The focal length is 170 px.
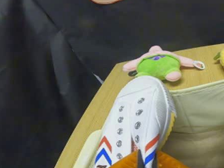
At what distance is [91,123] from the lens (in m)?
0.47

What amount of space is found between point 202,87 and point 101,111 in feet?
1.16

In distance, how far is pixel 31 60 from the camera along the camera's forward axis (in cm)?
80.7

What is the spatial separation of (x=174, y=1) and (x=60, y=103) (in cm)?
84.8

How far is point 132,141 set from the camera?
0.14m

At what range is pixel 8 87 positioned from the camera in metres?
0.68

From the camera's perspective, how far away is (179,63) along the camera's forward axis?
1.492ft

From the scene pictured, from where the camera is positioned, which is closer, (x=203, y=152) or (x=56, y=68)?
(x=203, y=152)

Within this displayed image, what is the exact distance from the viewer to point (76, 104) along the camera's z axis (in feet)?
3.37

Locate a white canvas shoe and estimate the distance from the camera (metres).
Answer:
[136, 121], 0.150 metres

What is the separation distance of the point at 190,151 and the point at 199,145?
0.02m

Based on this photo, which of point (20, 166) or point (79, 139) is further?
point (20, 166)

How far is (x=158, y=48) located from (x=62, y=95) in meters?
0.65

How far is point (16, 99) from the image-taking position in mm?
709

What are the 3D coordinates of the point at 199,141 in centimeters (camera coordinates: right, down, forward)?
(15.4, 11.8, 24.9)

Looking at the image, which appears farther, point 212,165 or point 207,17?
point 207,17

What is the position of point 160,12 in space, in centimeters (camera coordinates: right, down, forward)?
(20.0, -38.1, 66.7)

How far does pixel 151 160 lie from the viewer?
11.3cm
